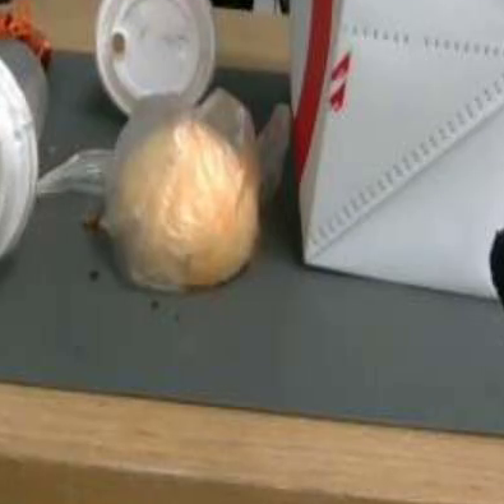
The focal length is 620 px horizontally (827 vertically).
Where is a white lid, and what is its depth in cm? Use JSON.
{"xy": [155, 13], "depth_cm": 45.3}
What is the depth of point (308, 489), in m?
0.215
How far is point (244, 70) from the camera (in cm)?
60.5
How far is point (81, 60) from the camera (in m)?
0.588
